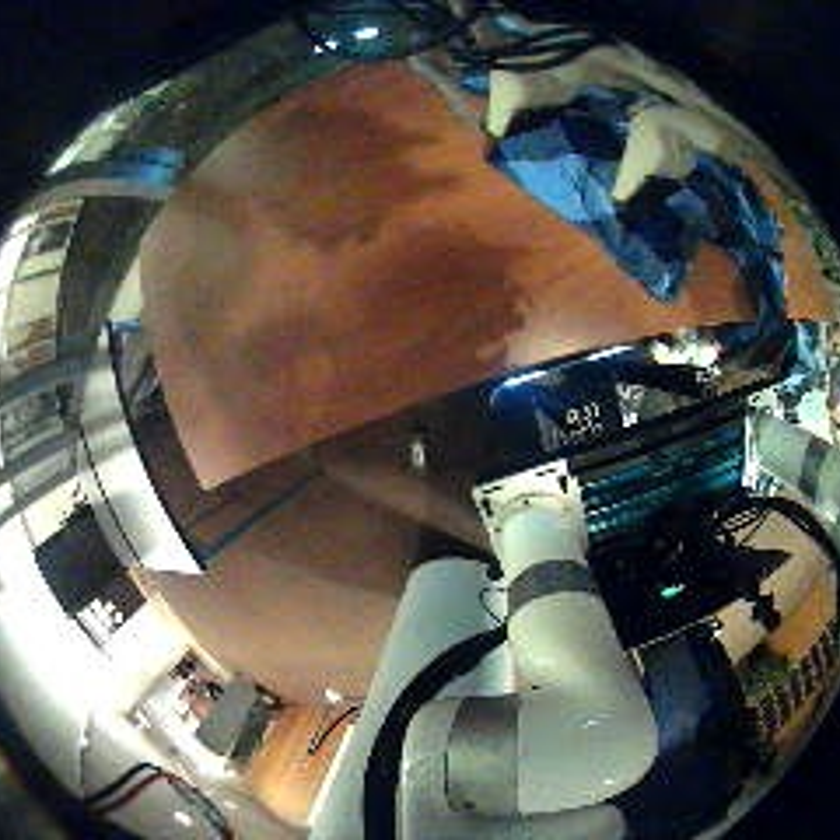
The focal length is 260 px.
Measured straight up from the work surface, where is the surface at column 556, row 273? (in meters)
It's 0.000 metres up.
